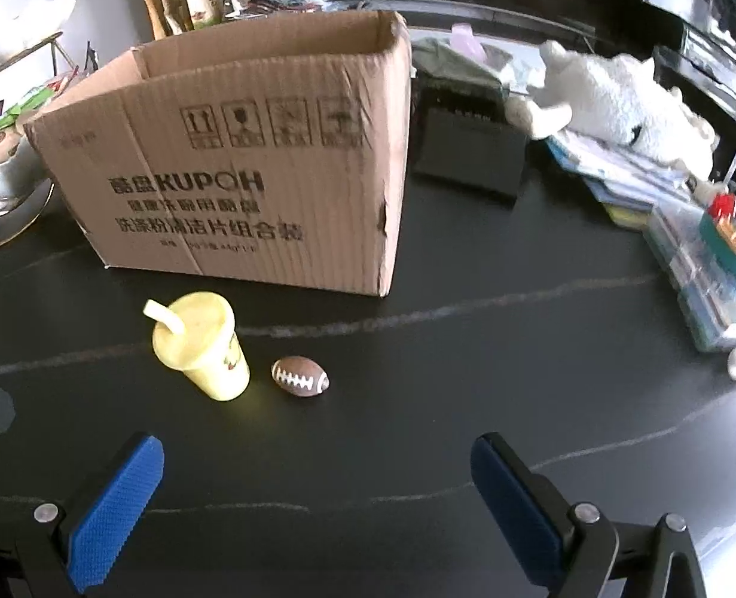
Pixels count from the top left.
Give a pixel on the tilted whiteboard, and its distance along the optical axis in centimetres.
no tilted whiteboard in this image

Checking: how far is the dark table at (388, 563) from my camera right now? Use centimetres. Just the number.
14

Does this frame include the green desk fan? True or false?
false

